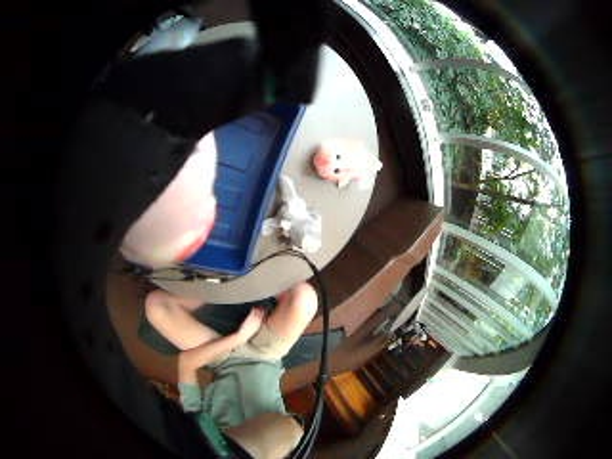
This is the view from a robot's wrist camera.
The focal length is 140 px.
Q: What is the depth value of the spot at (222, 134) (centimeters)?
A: around 27.2 centimeters
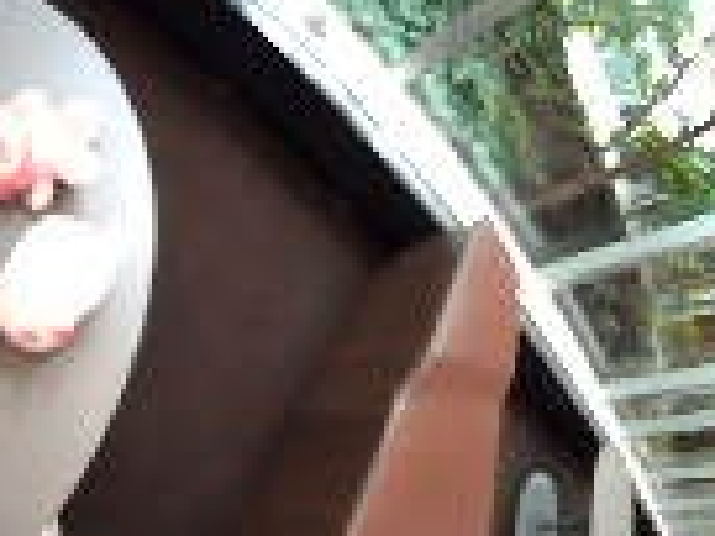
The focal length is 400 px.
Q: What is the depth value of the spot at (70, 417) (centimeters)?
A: around 36.5 centimeters
